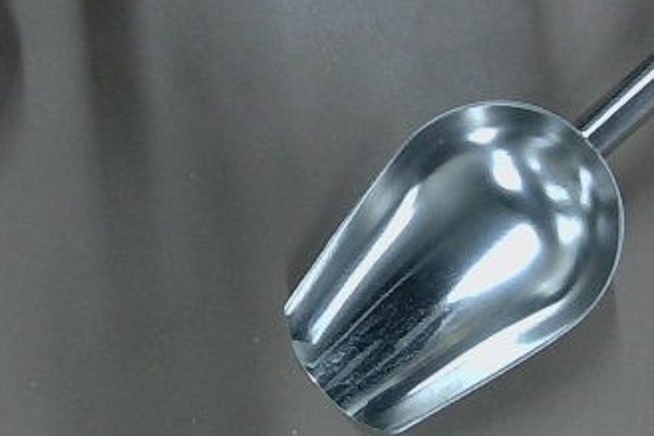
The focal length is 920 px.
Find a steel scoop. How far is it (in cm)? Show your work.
Location: (456, 267)
Edge pixels: (475, 104), (621, 250)
Size in the image = sqrt((621 - 475)^2 + (250 - 104)^2) = 206 px
Actual size: about 7.9 cm
Depth = focal length * actual size / size in the image = 920 * 7.9 / 206 = 35.3 cm
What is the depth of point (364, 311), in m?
0.373
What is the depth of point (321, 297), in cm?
37.3
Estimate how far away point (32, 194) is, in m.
0.405
